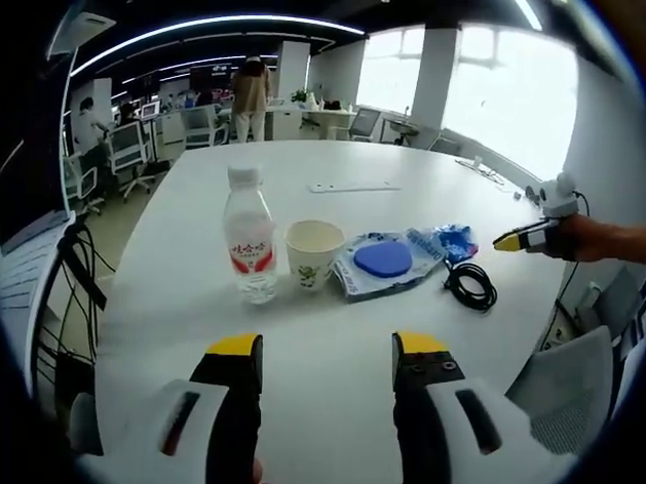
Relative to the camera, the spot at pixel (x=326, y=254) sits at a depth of 24.5 centimetres.
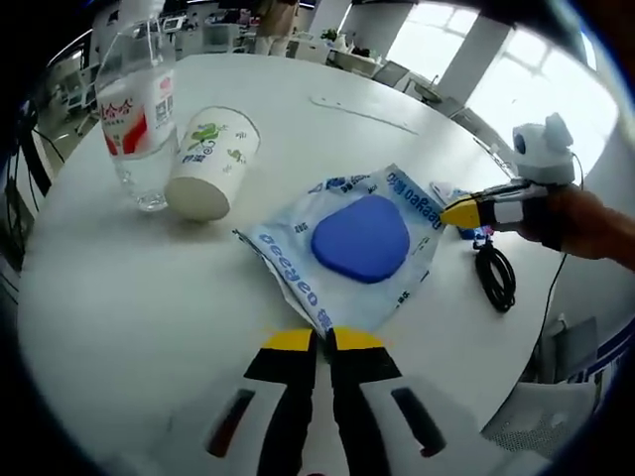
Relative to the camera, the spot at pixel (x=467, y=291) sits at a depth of 19.9 centimetres.
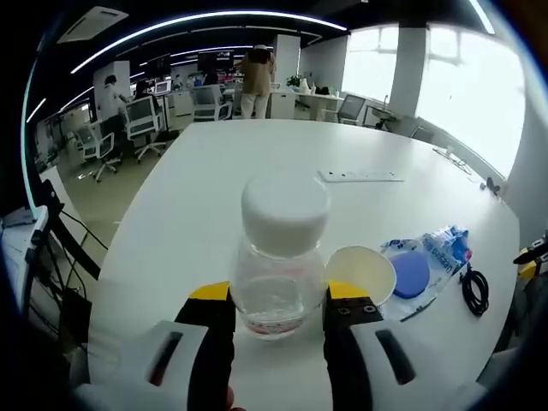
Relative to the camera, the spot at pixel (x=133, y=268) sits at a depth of 19.0 centimetres.
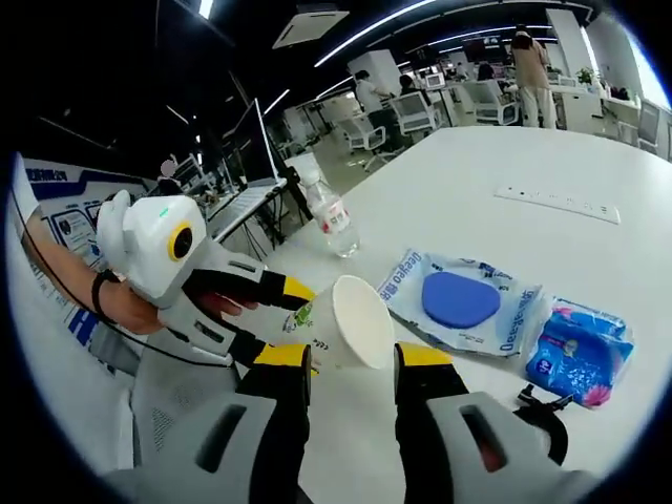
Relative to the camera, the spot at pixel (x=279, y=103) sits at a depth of 446.8 centimetres.
